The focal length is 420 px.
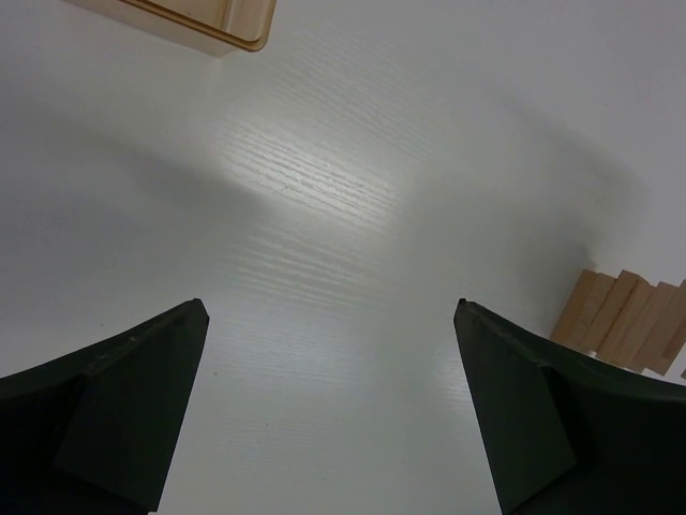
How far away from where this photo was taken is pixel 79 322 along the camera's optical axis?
0.212 meters

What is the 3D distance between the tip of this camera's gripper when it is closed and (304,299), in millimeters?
118

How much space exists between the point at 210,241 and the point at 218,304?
0.123 ft

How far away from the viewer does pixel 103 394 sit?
3.41 inches

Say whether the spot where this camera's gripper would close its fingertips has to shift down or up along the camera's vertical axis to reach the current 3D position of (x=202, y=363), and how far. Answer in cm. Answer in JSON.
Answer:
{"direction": "down", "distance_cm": 4.4}

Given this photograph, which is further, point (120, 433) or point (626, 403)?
point (120, 433)

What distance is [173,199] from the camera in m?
0.214

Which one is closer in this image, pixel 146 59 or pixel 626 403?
pixel 626 403

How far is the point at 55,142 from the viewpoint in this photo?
0.186m

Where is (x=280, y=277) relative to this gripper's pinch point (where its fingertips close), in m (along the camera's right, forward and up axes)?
(-0.033, 0.104, 0.007)

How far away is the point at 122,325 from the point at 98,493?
154 millimetres

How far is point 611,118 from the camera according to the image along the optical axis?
33.8 centimetres

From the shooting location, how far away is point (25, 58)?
17.3cm

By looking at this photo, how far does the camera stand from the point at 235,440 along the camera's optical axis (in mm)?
274

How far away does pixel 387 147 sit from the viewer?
0.258 m

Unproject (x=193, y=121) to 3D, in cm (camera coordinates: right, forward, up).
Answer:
(-7.6, 20.7, 6.8)

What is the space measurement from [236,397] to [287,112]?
0.575 ft

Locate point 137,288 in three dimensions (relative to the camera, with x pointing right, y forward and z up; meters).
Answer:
(-0.110, 0.219, -0.016)

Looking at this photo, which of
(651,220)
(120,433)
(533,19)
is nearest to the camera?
(120,433)

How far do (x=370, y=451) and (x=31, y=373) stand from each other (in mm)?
292

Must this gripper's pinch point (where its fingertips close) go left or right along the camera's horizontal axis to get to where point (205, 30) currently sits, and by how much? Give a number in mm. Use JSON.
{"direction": "left", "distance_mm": 42}

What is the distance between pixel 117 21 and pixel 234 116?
6.2 centimetres

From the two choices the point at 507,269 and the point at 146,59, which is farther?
the point at 507,269

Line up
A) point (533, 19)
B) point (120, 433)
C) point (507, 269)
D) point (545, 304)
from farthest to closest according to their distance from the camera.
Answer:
point (545, 304) > point (507, 269) > point (533, 19) > point (120, 433)

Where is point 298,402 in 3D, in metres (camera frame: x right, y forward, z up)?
(-0.033, 0.287, -0.099)

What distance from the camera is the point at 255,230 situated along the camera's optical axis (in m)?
0.237

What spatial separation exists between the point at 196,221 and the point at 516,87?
22.8 centimetres
